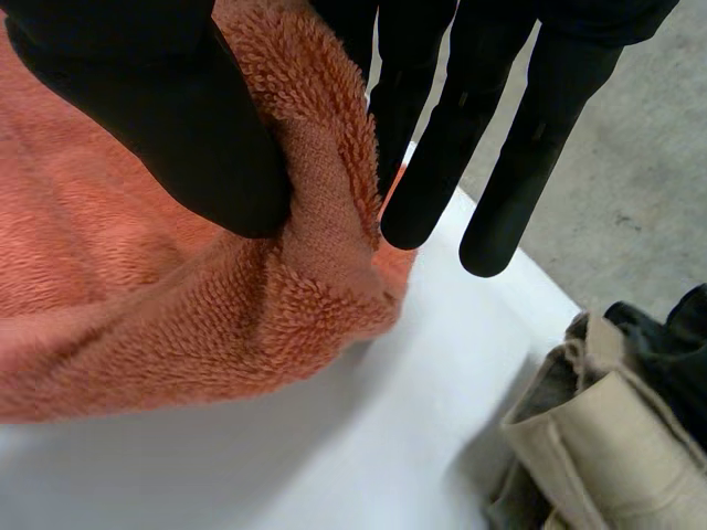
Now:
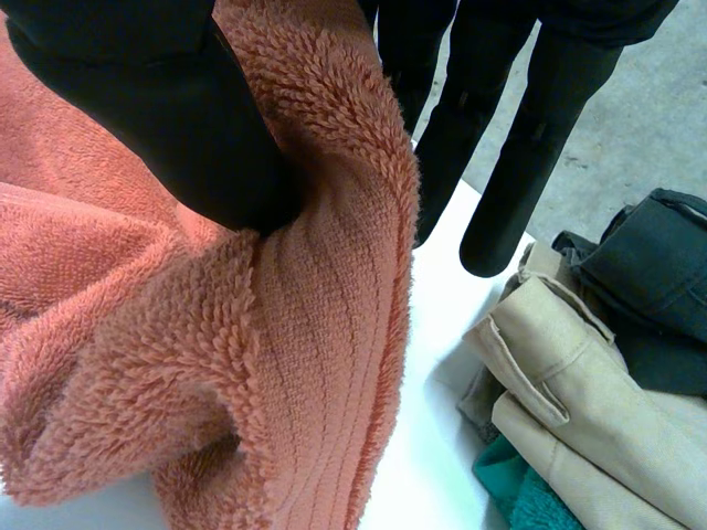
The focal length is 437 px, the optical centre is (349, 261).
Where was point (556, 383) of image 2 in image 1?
[636, 527]
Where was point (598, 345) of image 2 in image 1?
[699, 482]
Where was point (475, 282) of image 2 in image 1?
[509, 345]
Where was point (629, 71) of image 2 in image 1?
[699, 131]
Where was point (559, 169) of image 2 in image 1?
[607, 226]
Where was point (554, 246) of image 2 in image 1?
[607, 316]
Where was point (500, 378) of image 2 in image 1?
[554, 497]
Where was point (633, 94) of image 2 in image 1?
[703, 156]
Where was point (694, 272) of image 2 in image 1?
out of view
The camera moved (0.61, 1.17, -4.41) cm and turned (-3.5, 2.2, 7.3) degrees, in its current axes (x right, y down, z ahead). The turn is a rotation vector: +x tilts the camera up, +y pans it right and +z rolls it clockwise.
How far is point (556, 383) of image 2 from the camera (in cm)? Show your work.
Same point in image 1: (636, 527)
Lens distortion: small
Without the rotation = (636, 527) rotated by (3.5, -2.2, -7.3) degrees = (632, 451)
Parallax in x = 632 − 556 = 76 px
Pixels from centre = 632 − 349 = 283 px
Depth = (focal length × move right − pixels from centre × move ahead) / parallax = (437 × 0.61 − 283 × (-4.41)) / 76 = (266.57 − (-1248.03)) / 76 = 1514.6 / 76 = 19.9 cm
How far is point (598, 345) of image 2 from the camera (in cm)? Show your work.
Same point in image 1: (699, 482)
Lens distortion: small
Without the rotation = (699, 482) rotated by (3.5, -2.2, -7.3) degrees = (686, 401)
Parallax in x = 686 − 598 = 88 px
Pixels from centre = 686 − 349 = 337 px
Depth = (focal length × move right − pixels from centre × move ahead) / parallax = (437 × 0.61 − 337 × (-4.41)) / 88 = (266.57 − (-1486.17)) / 88 = 1752.74 / 88 = 19.9 cm
